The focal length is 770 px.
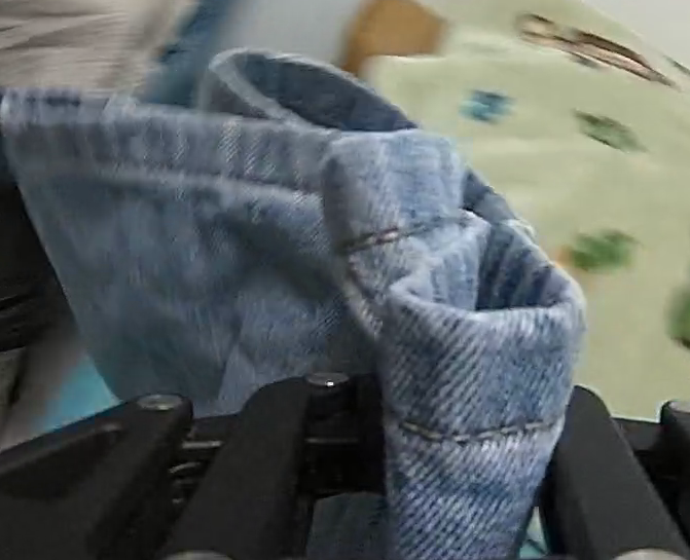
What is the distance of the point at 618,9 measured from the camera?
896 millimetres

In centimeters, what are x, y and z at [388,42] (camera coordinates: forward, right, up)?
(88.0, 4.9, 28.2)

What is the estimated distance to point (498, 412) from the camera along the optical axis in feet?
0.304

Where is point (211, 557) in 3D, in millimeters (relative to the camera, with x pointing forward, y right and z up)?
(68, -13, -26)

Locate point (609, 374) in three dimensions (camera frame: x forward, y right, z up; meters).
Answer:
(0.500, 0.178, -0.068)

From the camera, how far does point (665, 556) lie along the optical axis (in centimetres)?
6.3

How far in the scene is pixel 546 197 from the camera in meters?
0.560

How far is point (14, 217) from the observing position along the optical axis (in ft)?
2.338

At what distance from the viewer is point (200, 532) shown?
72 millimetres

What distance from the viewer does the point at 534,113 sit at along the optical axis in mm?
641

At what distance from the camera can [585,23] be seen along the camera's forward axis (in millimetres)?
827

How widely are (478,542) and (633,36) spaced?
0.926 m

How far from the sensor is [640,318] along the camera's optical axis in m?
0.521

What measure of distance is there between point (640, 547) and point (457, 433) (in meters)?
0.032
